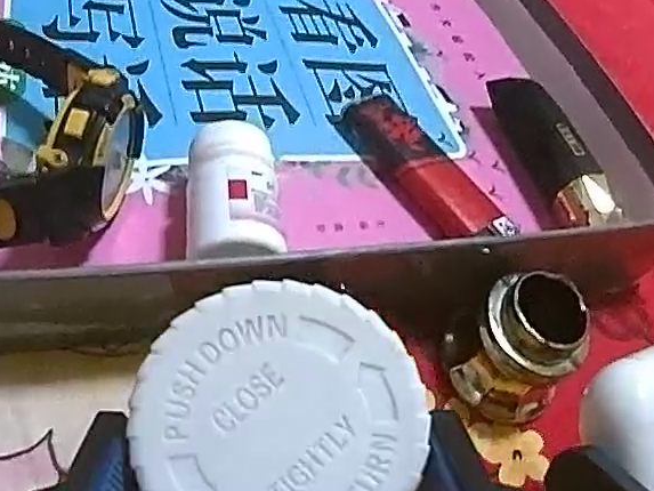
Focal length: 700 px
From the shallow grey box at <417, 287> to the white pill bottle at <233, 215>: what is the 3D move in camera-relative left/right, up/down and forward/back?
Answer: Left by 52 mm, then up by 20 mm, then back by 22 mm.
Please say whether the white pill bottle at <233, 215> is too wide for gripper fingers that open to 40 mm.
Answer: No.
